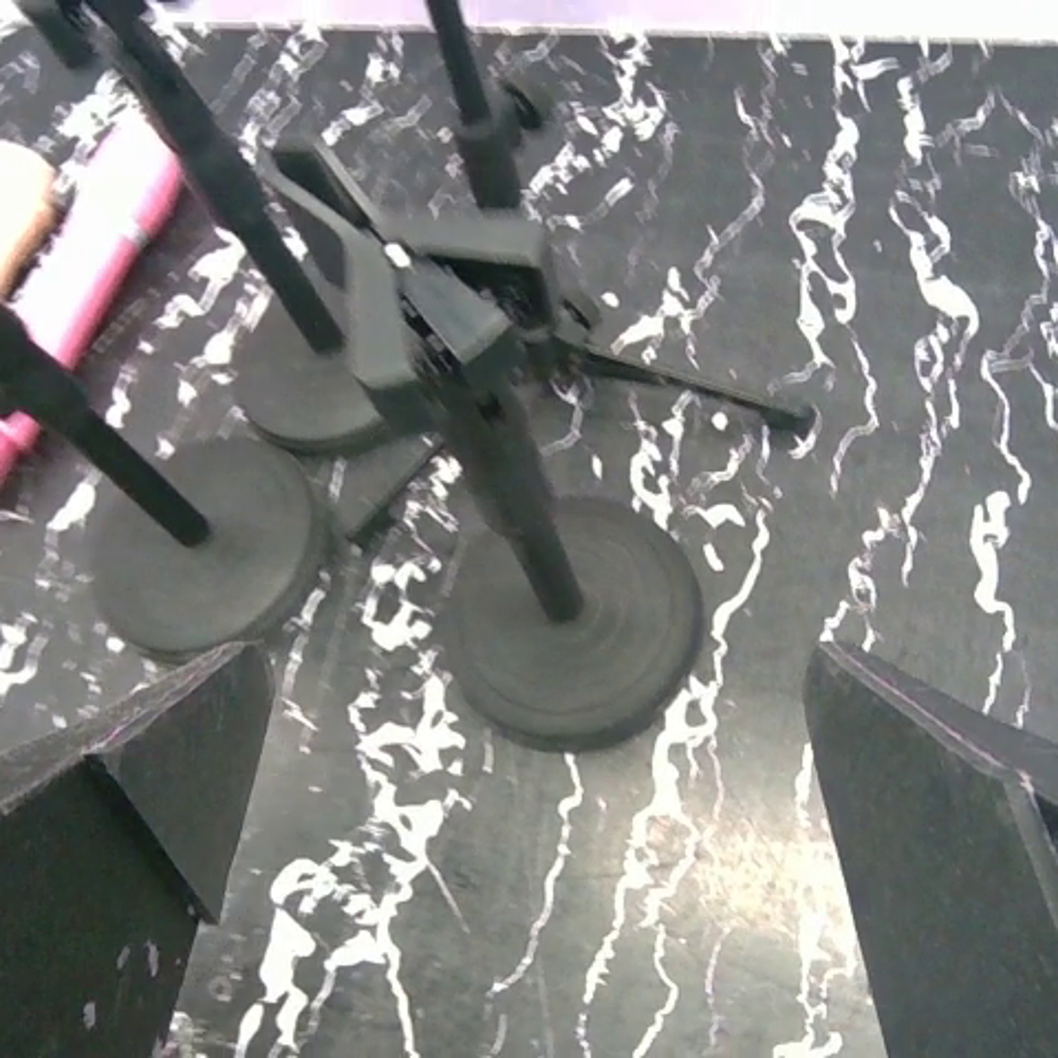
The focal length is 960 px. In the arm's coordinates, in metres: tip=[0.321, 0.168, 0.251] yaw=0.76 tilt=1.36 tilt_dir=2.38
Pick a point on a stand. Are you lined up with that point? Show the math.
Stand: at (186, 600)
Spot straight below the gripper: (665, 881)
Gap right in the picture ~ -0.203 m
Gap up in the picture ~ 0.124 m
Picture right, in the arm's axes = (cos(yaw), sin(yaw)) = (cos(0.76), sin(0.76)) = (0.725, 0.689)
Picture up, in the arm's axes = (-sin(yaw), cos(yaw)) = (-0.689, 0.725)
Move = gap right * picture right + gap up * picture up = -0.203 * (0.725, 0.689) + 0.124 * (-0.689, 0.725) = (-0.233, -0.050) m
Target = tip + move = (0.321, 0.168) + (-0.233, -0.050) = (0.088, 0.118) m
Distance to move = sqrt((-0.233)**2 + (-0.050)**2) = 0.238 m
Lined up (within 0.02 m)? 0.238 >= 0.02, so no
